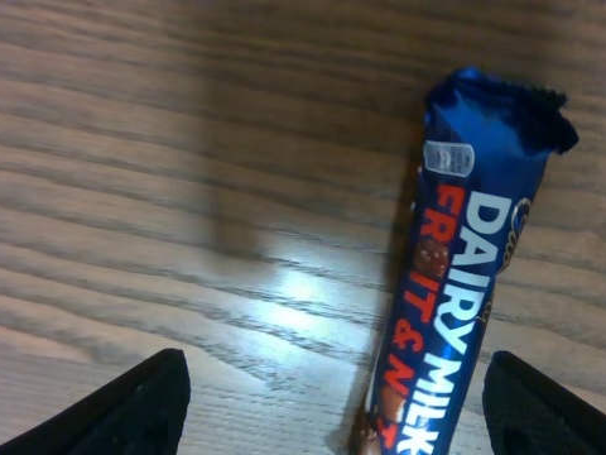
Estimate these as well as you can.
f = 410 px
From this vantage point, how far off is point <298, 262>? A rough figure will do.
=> 13 cm from the camera.
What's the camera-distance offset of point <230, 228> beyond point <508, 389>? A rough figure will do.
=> Something like 4 cm.
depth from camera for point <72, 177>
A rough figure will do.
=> Estimated at 13 cm.
